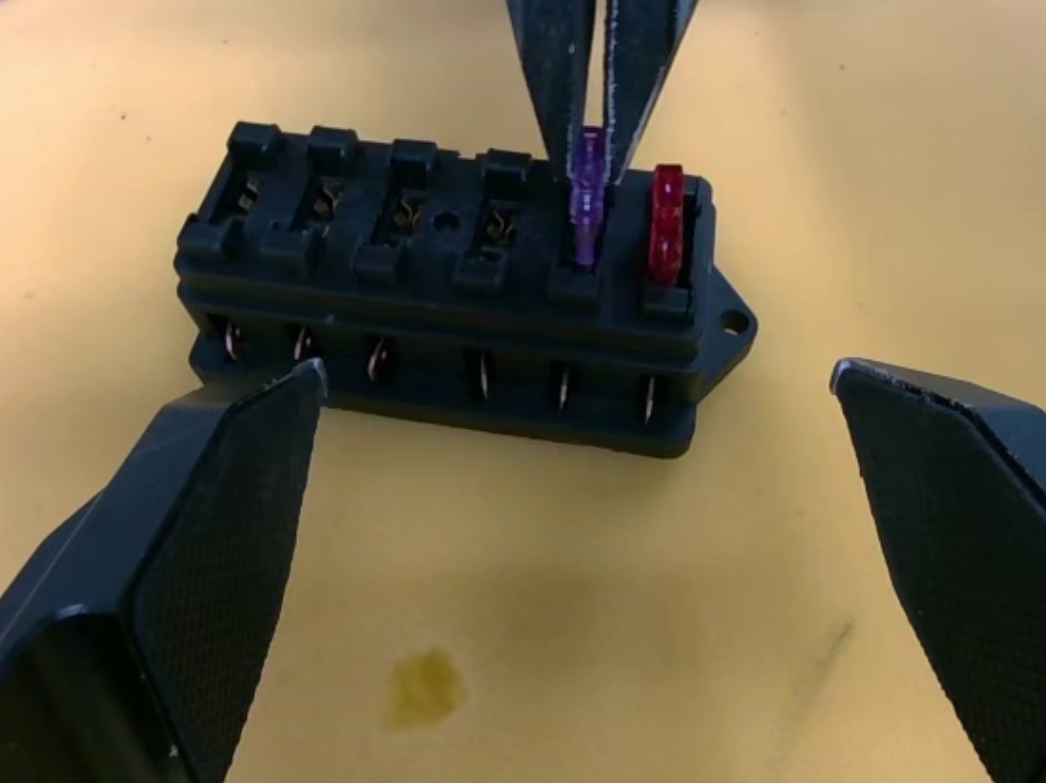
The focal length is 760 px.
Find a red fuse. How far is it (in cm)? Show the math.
Location: (670, 219)
Opposite edges: (666, 164), (666, 286)
Size in the image = 286 − 164 = 122 px
Real size ≈ 2.0 cm
Depth = focal length × real size ÷ size in the image = 760 × 2.0 ÷ 122 = 12.5 cm
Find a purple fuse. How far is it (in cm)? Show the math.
Location: (586, 187)
Opposite edges: (584, 265), (591, 126)
Size in the image = √((591 − 584)² + (265 − 126)²) = 139 px
Real size ≈ 2.1 cm
Depth = focal length × real size ÷ size in the image = 760 × 2.1 ÷ 139 = 11.5 cm
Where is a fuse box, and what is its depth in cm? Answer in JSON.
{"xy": [455, 303], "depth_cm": 12.1}
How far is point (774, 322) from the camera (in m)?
0.148
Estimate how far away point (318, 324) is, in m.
0.127
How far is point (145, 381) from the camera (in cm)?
14.5
